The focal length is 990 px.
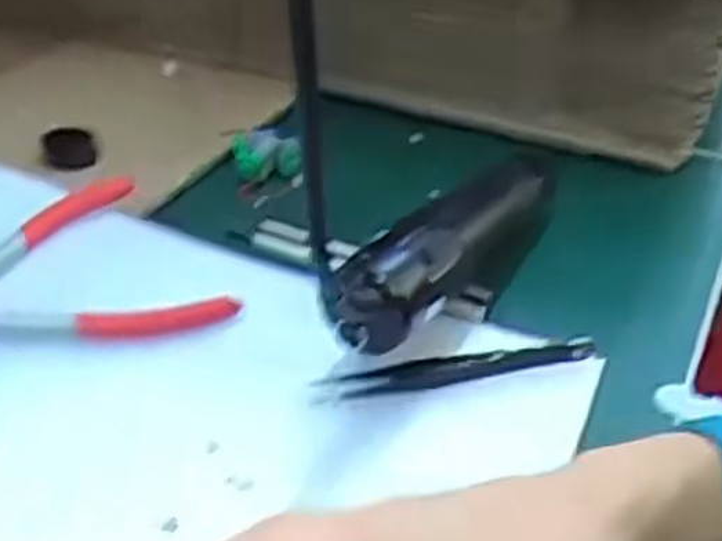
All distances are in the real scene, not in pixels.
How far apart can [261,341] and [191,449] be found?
6.4 centimetres

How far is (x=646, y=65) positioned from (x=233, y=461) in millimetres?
355

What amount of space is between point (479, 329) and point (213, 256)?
0.133 m

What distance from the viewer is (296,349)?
39.8 centimetres

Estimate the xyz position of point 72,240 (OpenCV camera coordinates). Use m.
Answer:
(-0.132, -0.014, 0.451)

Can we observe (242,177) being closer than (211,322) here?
No

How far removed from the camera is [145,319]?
40.6 centimetres

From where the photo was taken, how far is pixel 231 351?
398mm

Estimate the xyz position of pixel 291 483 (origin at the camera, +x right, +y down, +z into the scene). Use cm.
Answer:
(-2.4, 7.4, 34.2)

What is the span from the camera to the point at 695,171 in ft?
1.892

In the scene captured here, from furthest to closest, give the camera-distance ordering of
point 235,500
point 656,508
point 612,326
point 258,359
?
point 612,326 > point 258,359 > point 235,500 > point 656,508

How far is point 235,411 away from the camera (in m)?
0.361

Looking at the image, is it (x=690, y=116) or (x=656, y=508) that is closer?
(x=656, y=508)

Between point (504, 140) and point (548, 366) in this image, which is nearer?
point (548, 366)

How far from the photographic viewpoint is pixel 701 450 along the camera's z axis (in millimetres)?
271

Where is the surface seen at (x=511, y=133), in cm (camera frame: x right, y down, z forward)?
(8.9, -8.2, 59.6)

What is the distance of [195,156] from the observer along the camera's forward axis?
632 mm

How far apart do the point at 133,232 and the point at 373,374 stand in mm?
148

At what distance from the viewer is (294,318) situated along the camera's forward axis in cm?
41.2

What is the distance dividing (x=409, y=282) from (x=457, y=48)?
0.333 m

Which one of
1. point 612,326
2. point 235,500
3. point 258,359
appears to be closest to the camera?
point 235,500

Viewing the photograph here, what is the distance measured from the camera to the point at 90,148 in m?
0.551
